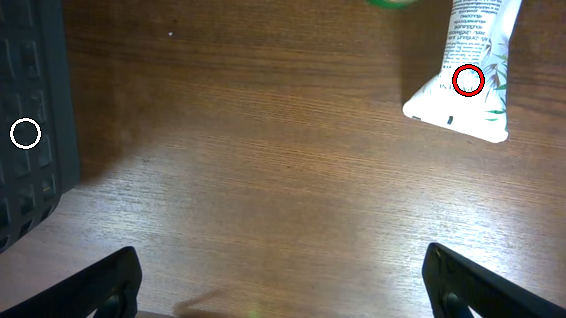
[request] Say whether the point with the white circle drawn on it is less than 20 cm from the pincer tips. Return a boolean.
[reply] False
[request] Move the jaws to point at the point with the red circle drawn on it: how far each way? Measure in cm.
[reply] Right 12.6 cm, then up 3.6 cm.
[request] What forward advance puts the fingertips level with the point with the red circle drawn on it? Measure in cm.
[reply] Approx. 12.8 cm.
